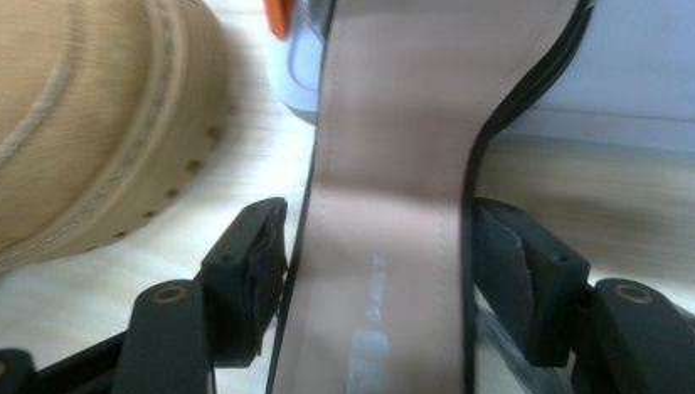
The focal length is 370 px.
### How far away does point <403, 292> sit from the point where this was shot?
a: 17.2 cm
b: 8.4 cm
b: 8.4 cm

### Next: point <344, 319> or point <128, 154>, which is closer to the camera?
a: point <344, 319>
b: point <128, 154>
a: point <344, 319>

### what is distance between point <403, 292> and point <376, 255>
1.1 cm

